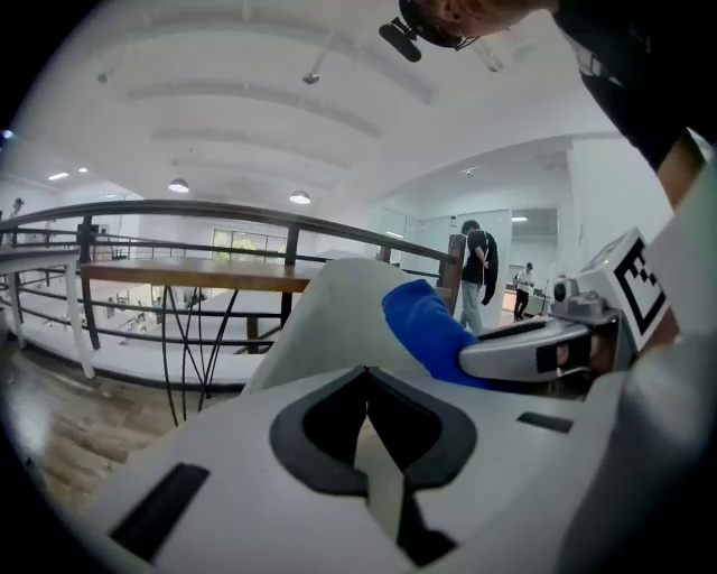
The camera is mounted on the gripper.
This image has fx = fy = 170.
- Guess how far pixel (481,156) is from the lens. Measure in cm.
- I'd estimate 130.9 centimeters.
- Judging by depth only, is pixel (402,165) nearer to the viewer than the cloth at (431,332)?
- no
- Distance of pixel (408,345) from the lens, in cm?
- I'd say 13.9 centimeters.
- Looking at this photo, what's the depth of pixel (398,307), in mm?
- It's about 157 millimeters away.
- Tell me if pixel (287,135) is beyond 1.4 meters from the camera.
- yes
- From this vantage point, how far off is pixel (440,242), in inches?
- Its depth is about 151.7 inches.
